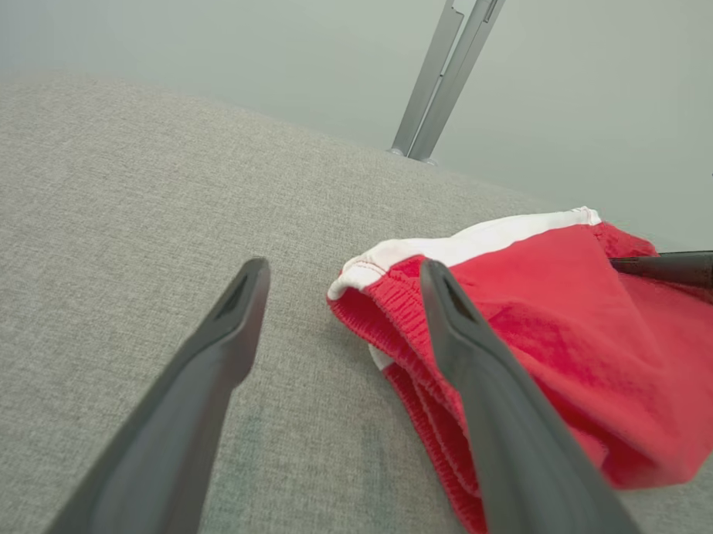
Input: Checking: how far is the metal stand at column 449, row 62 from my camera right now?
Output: 574 millimetres
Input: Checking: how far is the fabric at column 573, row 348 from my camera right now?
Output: 156 millimetres
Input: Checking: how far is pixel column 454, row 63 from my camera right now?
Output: 573 millimetres
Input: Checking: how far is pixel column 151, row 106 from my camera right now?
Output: 299 millimetres
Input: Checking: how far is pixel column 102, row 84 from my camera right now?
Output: 308 millimetres
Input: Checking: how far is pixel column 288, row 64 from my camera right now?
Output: 593 millimetres
